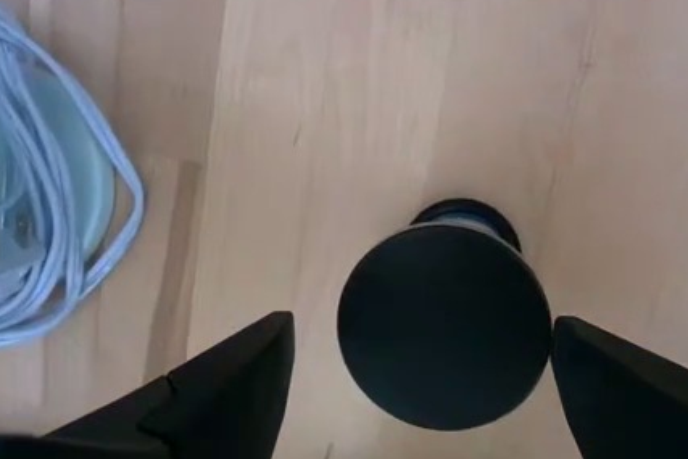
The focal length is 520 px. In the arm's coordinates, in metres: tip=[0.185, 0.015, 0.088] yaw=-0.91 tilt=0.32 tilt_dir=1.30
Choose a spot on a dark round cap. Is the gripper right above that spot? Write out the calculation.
Dark round cap: pixel (443, 311)
Spot straight below the gripper: (420, 336)
Gap right in the image ≈ 0.005 m
Gap up in the image ≈ 0.006 m
Image right, in the arm's axes = (cos(yaw), sin(yaw)) = (cos(-0.91), sin(-0.91)) = (0.614, -0.790)
Image up, in the arm's axes = (-sin(yaw), cos(yaw)) = (0.790, 0.614)
Move = gap right * image right + gap up * image up = 0.005 * (0.614, -0.790) + 0.006 * (0.790, 0.614) = (0.008, 0.000) m
Target = tip + move = (0.185, 0.015) + (0.008, 0.000) = (0.193, 0.015) m
Length of the move = sqrt(0.008^2 + 0.000^2) = 0.008 m
Lined up (within 0.02 m)? 0.008 < 0.02, so yes
